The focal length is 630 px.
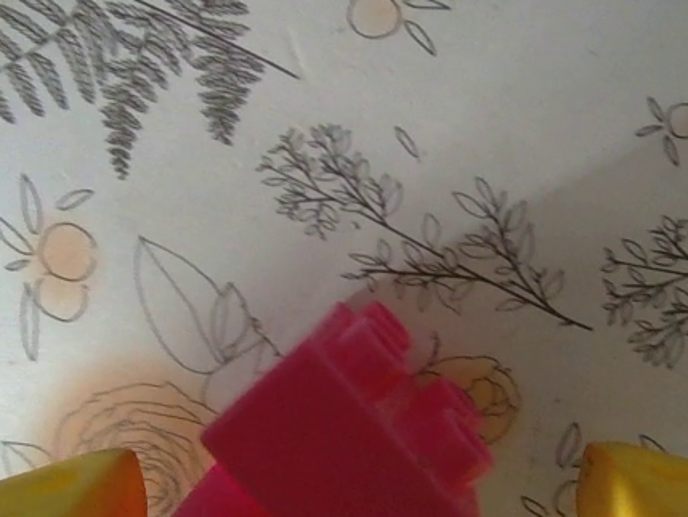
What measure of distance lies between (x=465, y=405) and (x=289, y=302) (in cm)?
3.3

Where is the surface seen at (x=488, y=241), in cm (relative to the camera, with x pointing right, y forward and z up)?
(2.4, 10.2, 0.3)

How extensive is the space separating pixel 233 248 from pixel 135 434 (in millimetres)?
38

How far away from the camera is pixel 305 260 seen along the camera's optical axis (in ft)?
0.347

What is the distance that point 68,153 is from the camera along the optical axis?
109mm

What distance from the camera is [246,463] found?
7.7 cm

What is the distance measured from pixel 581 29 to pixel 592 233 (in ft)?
0.107

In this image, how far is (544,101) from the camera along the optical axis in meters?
0.099

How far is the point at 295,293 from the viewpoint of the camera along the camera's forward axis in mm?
106

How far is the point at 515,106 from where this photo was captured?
0.100 metres

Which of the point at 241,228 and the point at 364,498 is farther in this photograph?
the point at 241,228

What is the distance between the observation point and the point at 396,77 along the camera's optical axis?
10.2 cm

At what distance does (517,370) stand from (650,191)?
36 mm

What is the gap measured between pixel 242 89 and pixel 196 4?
0.017 m

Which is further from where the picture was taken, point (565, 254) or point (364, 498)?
point (565, 254)

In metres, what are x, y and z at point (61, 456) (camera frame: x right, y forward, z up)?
(-0.051, 0.114, -0.036)

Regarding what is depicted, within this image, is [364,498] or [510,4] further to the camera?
[510,4]

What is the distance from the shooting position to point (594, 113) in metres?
0.098

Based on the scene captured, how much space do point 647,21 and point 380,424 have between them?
7.5 centimetres

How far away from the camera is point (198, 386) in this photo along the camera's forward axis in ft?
0.360

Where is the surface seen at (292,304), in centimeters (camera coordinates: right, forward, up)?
(-0.9, 10.7, -0.8)
